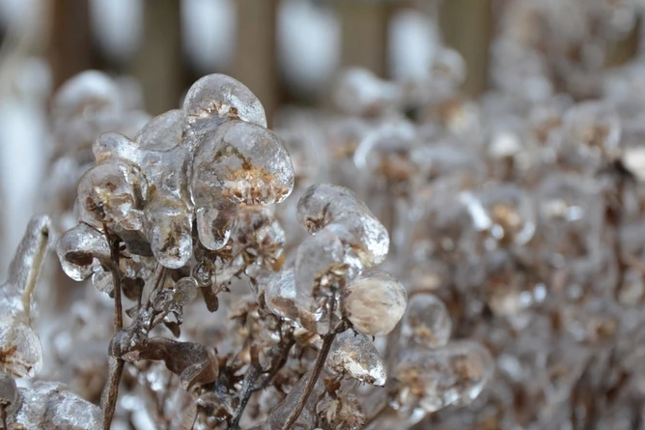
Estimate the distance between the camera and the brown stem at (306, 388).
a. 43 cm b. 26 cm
b. 26 cm
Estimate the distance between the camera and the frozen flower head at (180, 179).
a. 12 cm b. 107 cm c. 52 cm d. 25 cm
d. 25 cm
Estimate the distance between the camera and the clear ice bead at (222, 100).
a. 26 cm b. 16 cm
a. 26 cm
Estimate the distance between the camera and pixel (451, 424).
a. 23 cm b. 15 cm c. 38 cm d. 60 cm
c. 38 cm
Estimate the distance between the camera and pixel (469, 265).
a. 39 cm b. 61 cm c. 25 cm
a. 39 cm
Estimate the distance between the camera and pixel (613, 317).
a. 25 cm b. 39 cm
b. 39 cm
